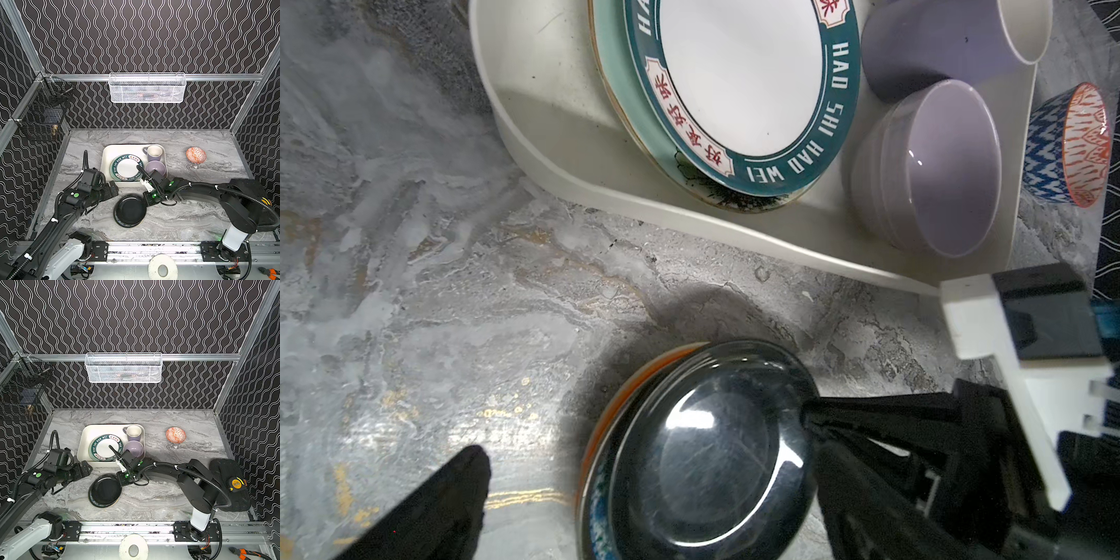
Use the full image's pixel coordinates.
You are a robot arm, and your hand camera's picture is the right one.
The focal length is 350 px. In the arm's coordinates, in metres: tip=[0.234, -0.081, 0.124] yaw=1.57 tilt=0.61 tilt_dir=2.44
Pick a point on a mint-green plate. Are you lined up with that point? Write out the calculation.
Mint-green plate: at (611, 70)
Spot straight below the gripper: (566, 360)
Error right in the image ≈ 0.019 m
Error up in the image ≈ 0.146 m
Image right, in the arm's axes = (cos(yaw), sin(yaw)) = (cos(1.57), sin(1.57)) = (0.001, 1.000)
Image up, in the arm's axes = (-sin(yaw), cos(yaw)) = (-1.000, 0.001)
Move = error right × image right + error up × image up = 0.019 × (0.001, 1.000) + 0.146 × (-1.000, 0.001) = (-0.146, 0.019) m
New position = tip + move = (0.234, -0.081) + (-0.146, 0.019) = (0.088, -0.062) m
Length of the move = √((-0.146)² + 0.019²) = 0.147 m
Lined up (within 0.02 m)? 0.147 ≥ 0.02, so no
